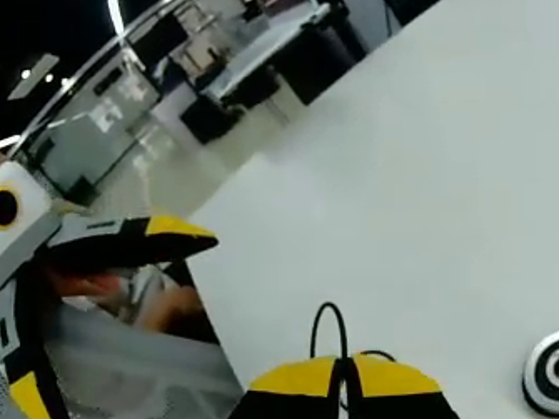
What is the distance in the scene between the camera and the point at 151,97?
380.6 centimetres

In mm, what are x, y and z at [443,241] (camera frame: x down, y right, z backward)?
(24, 112, -225)

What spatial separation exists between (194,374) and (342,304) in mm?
150

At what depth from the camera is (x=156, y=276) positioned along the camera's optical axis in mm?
751

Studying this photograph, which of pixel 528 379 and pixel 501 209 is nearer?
pixel 528 379

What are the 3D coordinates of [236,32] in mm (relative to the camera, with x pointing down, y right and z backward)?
(-1889, -535, -3479)

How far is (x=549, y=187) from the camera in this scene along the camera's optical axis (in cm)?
18.9

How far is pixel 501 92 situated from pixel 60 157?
462.8 cm

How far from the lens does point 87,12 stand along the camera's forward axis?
3075 mm

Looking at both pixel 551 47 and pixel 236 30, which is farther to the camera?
pixel 236 30

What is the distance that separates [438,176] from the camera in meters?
0.270

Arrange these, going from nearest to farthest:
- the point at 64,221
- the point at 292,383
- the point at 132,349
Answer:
the point at 292,383 → the point at 64,221 → the point at 132,349

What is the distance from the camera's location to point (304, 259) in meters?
0.307

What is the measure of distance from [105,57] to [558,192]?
4384 millimetres

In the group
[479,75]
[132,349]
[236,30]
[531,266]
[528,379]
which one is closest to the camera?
[528,379]

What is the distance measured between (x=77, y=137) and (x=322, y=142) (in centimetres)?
426.2

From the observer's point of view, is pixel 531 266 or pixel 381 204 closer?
pixel 531 266

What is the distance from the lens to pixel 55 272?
22.4 centimetres

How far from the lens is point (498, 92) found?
287mm

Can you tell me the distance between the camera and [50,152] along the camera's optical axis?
12.198 ft

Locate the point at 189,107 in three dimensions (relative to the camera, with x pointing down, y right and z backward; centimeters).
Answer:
(-88.9, -83.4, -302.1)

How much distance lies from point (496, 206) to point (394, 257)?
83 millimetres

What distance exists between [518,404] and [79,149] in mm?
4583
